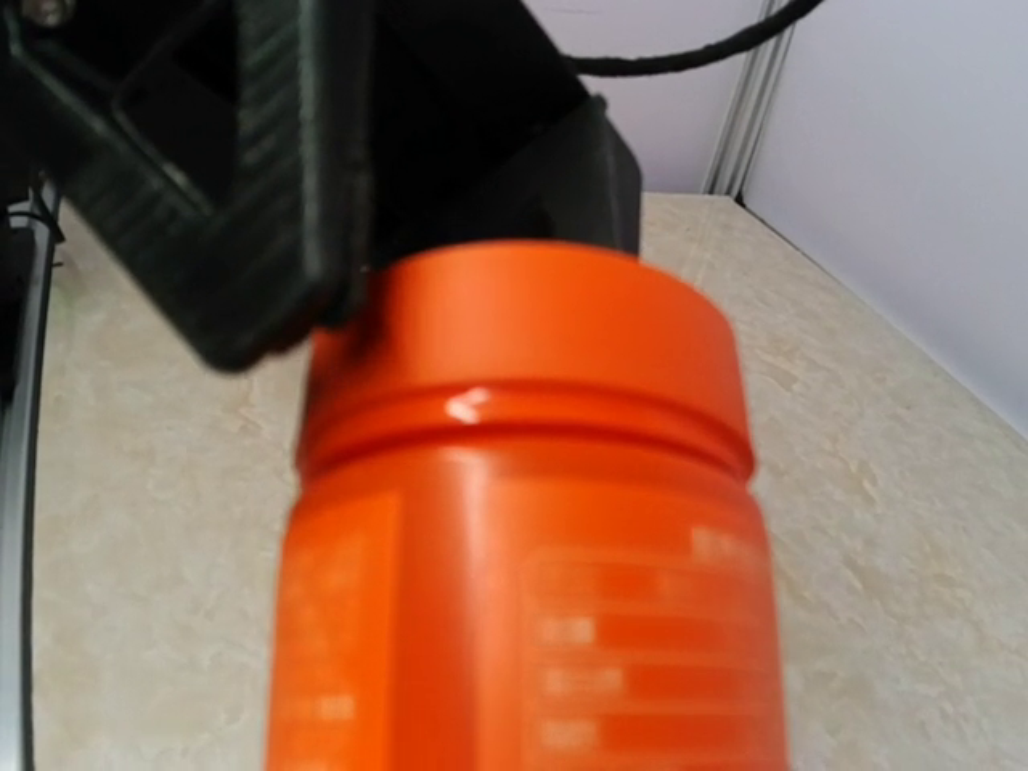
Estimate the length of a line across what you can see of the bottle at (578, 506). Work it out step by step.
Physical size ≈ 4.3 cm
Opposite edges: (296, 506), (757, 506)
Size in pixels = 757 - 296 = 461 px
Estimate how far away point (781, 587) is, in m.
0.43
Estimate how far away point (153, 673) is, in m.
0.32
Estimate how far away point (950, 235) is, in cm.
70.2
